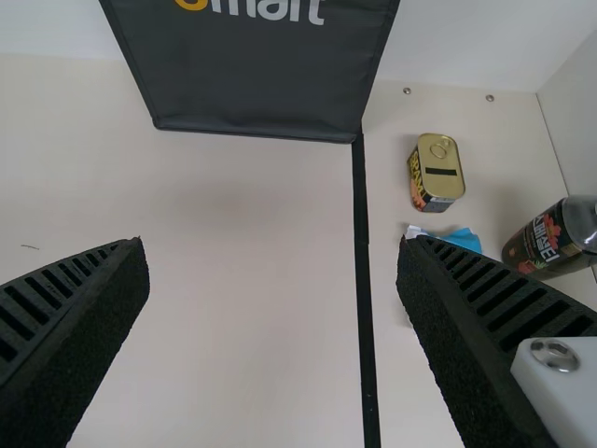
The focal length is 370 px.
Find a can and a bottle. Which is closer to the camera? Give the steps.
Can: pixel (434, 162), depth ≈ 48.2 cm
Bottle: pixel (556, 245), depth ≈ 38.8 cm
Comparison: 38.8 < 48.2
Closer: bottle
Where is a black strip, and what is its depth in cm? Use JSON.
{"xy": [359, 186], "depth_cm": 50.9}
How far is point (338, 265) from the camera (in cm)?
45.9
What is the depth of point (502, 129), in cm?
57.4
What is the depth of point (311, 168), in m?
0.52
